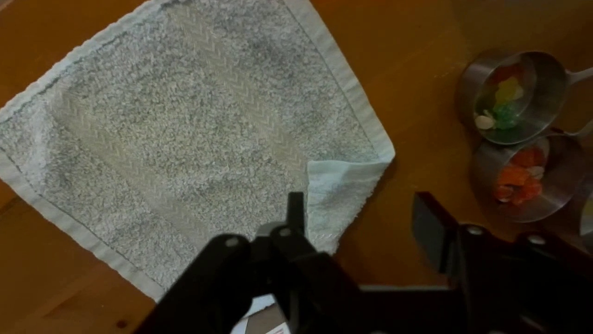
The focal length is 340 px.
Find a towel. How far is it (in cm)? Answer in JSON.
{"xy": [200, 115], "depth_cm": 22.5}
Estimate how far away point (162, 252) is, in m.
0.264
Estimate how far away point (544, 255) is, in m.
0.108
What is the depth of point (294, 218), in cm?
13.6
